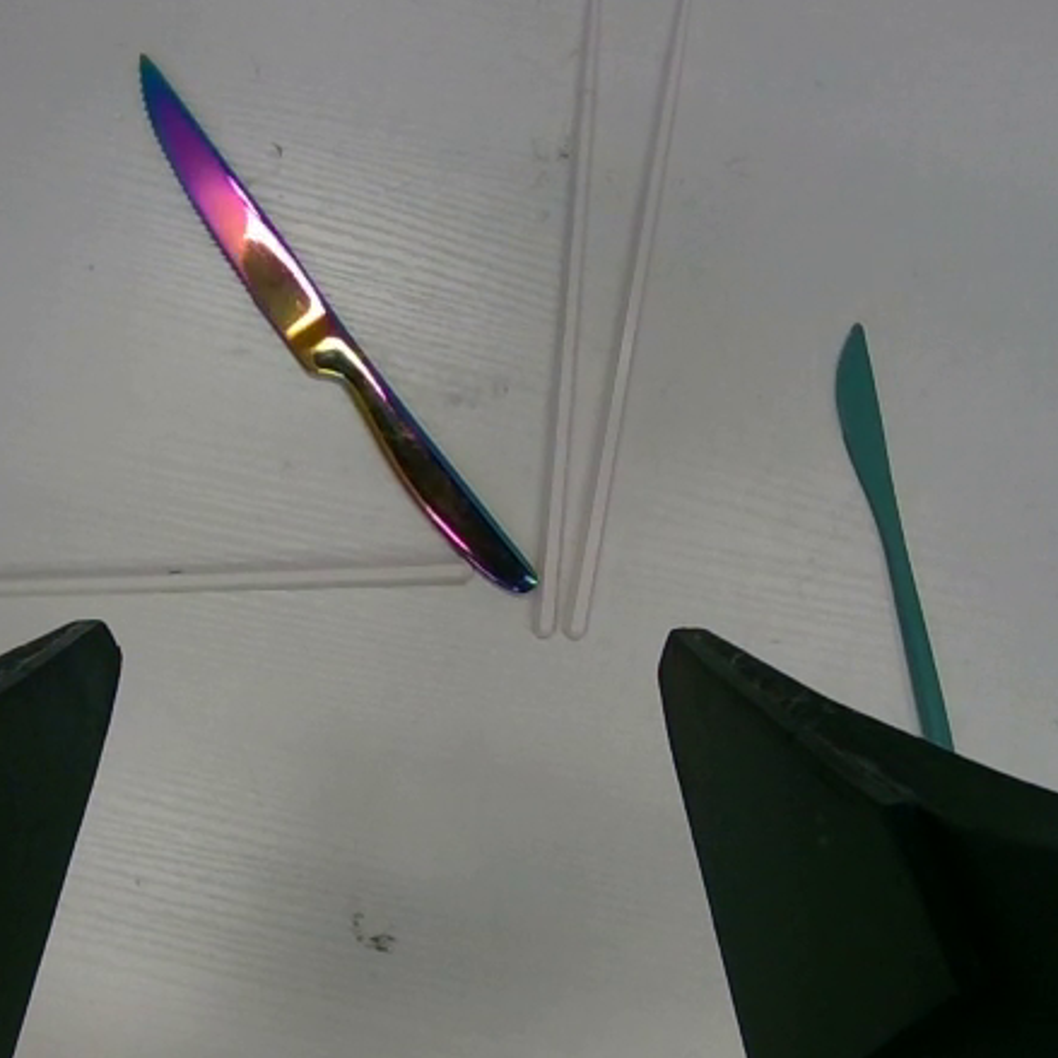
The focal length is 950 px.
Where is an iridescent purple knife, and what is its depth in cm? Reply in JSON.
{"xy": [324, 353], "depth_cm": 31.1}
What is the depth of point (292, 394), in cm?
31.1
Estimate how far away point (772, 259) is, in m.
0.318
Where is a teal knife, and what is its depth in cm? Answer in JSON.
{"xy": [890, 524], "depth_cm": 32.1}
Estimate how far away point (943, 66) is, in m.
0.319
